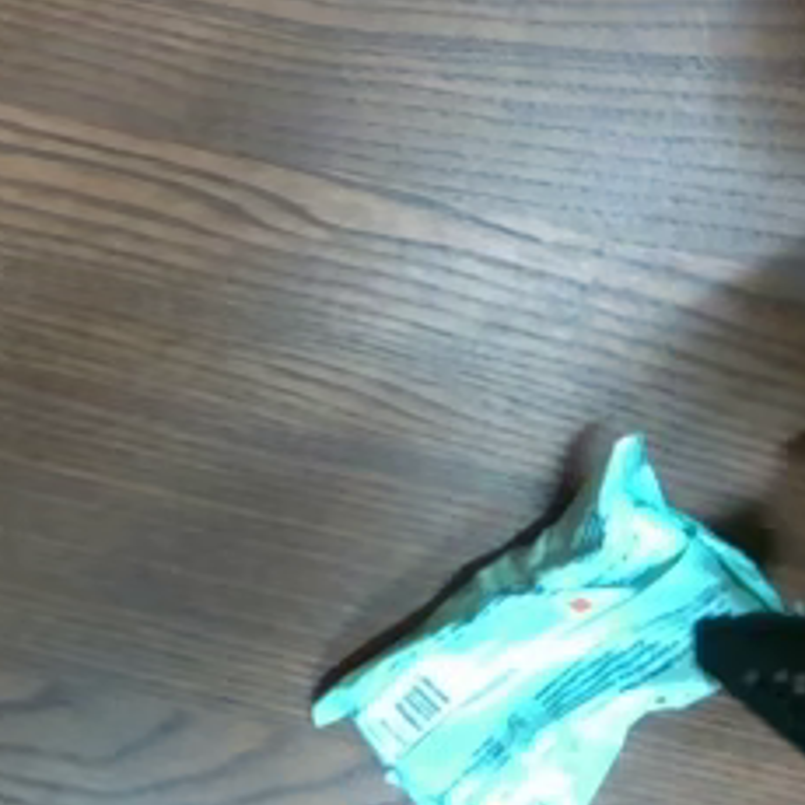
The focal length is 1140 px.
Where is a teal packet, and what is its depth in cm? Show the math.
Location: (498, 705)
Endpoints: (413, 804), (695, 522)
Apparent size = √((695 - 413)² + (804 - 522)²) = 399 px
Actual size ≈ 11.3 cm
Depth = focal length × actual size / apparent size = 1140 × 11.3 / 399 = 32.3 cm
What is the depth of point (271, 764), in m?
0.345
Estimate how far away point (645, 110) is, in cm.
32.3
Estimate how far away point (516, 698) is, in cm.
32.1
